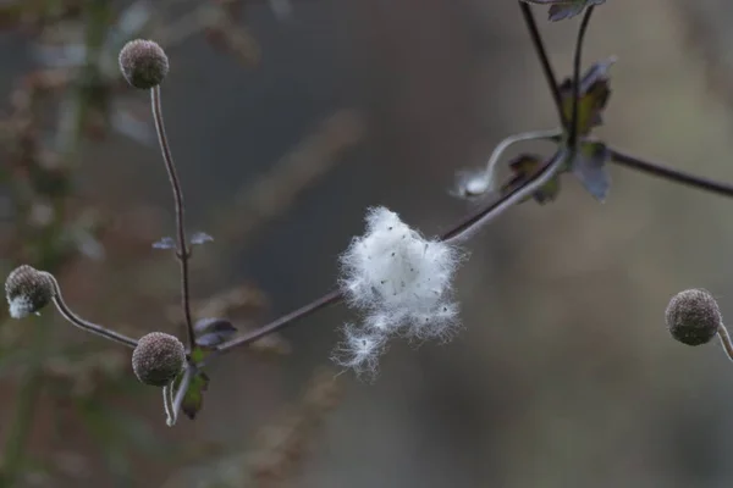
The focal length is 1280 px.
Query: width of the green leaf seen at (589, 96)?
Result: 11 mm.
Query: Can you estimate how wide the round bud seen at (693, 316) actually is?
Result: 10 mm.
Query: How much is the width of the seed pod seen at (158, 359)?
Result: 10 mm.
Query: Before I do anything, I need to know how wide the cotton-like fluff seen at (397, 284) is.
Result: 21 mm.
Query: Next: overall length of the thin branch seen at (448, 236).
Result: 82 mm.
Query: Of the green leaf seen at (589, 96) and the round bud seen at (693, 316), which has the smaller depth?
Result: The round bud.
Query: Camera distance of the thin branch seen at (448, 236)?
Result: 249 mm.
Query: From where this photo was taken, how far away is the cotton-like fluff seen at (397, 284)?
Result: 250 mm.
